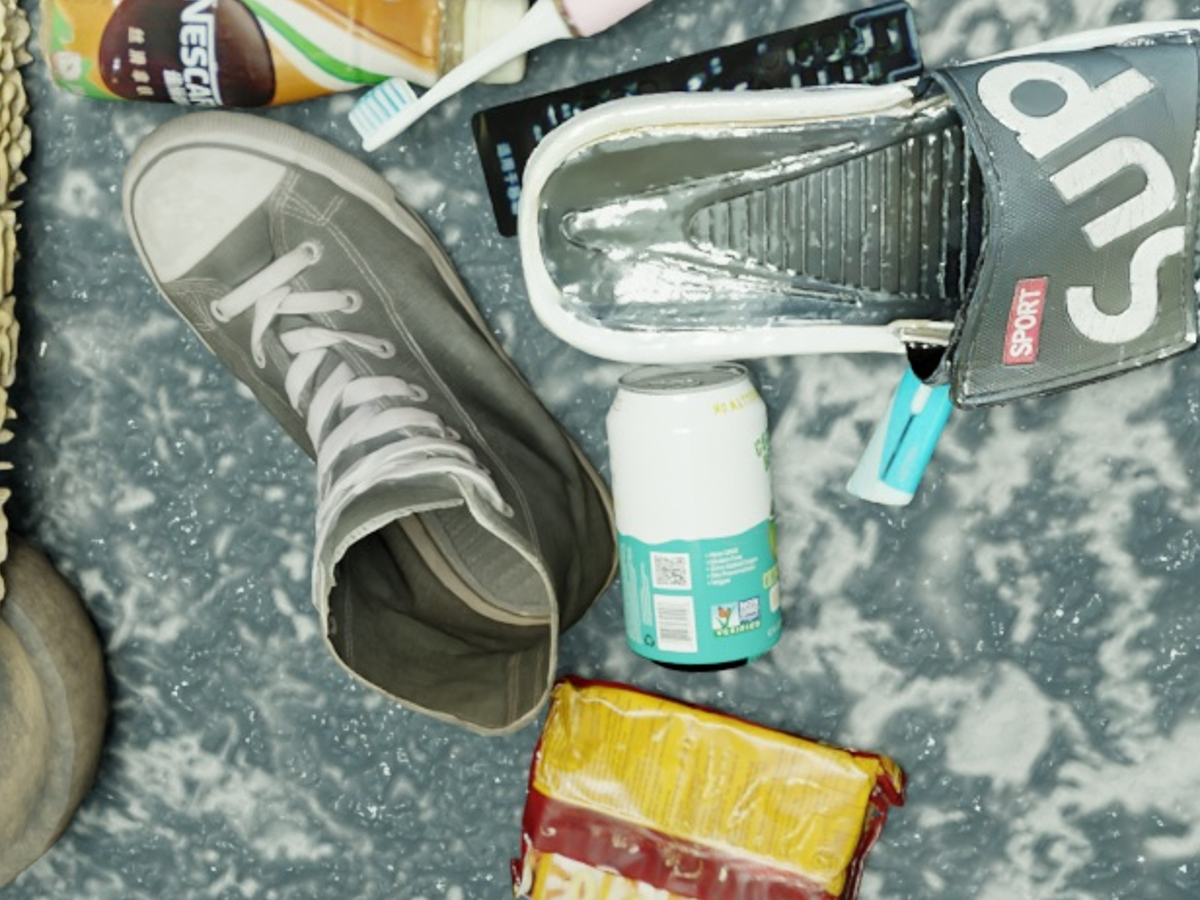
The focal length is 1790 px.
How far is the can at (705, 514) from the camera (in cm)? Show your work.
Opposite edges: (682, 365), (705, 667)
Physical span across the line of sight ≈ 10.6 cm
Span in the image = sqrt((705 - 682)^2 + (667 - 365)^2) = 303 px
Depth = focal length * physical span / span in the image = 1790 * 10.6 / 303 = 62.6 cm
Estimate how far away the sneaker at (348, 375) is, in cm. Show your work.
Opposite edges: (218, 112), (517, 729)
Physical span across the line of sight ≈ 23.4 cm
Span in the image = sqrt((517 - 218)^2 + (729 - 112)^2) = 686 px
Depth = focal length * physical span / span in the image = 1790 * 23.4 / 686 = 61.1 cm
